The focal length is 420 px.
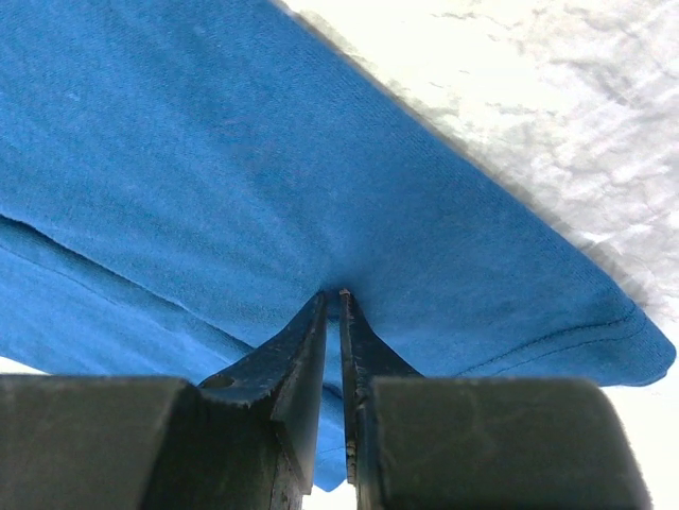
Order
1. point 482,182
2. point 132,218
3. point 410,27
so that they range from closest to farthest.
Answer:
1. point 410,27
2. point 482,182
3. point 132,218

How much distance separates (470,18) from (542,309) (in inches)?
3.59

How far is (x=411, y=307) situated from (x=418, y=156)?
0.187ft

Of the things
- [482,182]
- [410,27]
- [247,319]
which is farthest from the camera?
[247,319]

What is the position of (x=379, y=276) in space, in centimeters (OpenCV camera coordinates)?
(1.0, 0.8, 13.3)

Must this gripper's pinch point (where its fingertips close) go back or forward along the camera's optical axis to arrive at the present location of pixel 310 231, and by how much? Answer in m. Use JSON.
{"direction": "back", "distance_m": 0.026}

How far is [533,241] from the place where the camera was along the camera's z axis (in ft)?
0.383

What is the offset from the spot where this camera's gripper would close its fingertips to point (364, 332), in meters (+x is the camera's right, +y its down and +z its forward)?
(0.010, 0.002, -0.042)

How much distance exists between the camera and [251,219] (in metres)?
0.123

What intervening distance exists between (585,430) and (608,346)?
128mm

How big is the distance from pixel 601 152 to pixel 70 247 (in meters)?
0.162

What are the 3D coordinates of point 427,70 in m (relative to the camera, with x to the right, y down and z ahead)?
(0.017, -0.040, 0.090)

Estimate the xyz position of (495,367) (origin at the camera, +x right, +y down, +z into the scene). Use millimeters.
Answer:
(56, 43, 157)

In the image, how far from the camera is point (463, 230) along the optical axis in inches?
4.62

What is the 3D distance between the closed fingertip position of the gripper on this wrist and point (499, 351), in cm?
6.3

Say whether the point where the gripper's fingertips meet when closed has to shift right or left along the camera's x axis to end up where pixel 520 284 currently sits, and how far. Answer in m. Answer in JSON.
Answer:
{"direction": "right", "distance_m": 0.058}

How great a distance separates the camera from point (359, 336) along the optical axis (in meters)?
0.103

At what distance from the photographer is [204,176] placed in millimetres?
114

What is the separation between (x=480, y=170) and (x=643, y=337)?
0.276 feet

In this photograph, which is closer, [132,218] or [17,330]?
[132,218]

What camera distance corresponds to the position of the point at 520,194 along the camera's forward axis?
0.110 metres

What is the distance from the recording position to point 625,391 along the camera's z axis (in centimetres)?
17.1

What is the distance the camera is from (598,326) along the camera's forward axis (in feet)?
0.442

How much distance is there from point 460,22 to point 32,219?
5.41 inches

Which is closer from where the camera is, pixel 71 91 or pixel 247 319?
pixel 71 91

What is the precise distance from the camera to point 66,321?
0.176 meters

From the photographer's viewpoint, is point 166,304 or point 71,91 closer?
point 71,91
